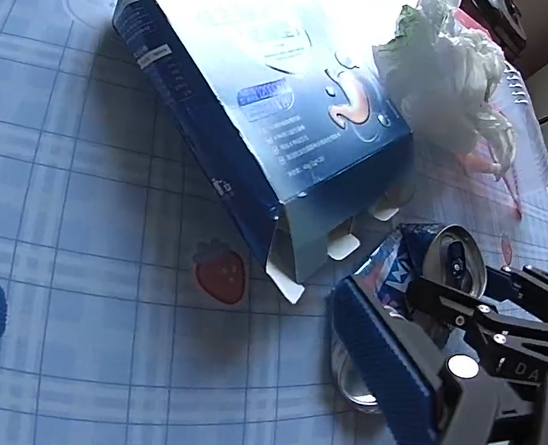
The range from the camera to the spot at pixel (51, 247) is 0.143 meters.
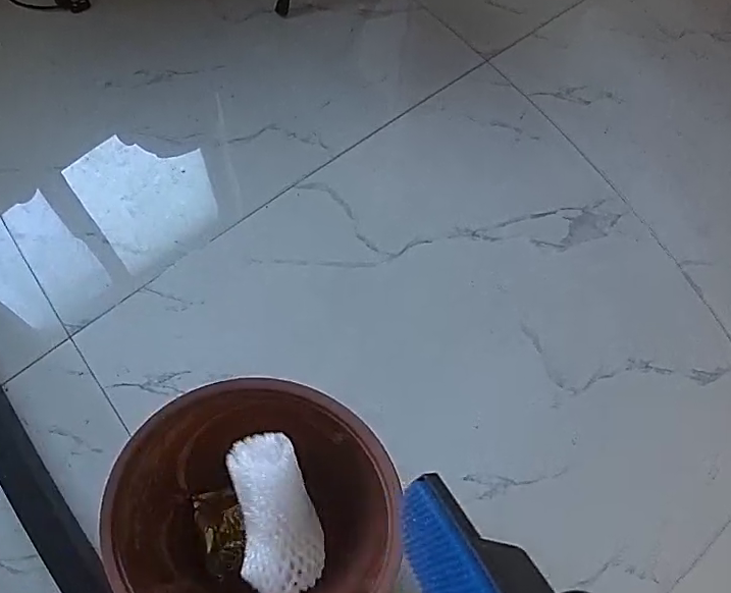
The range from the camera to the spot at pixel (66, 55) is 0.947 meters.
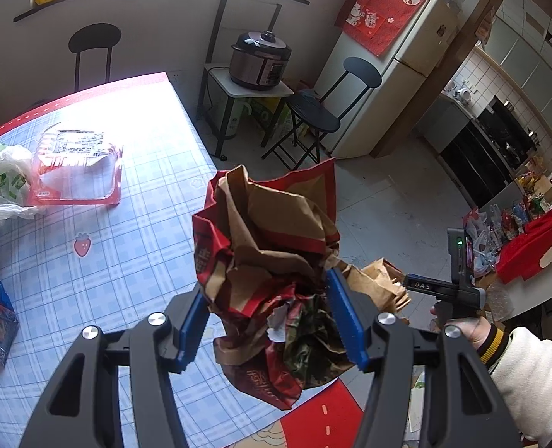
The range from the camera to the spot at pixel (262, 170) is 1.371 meters.
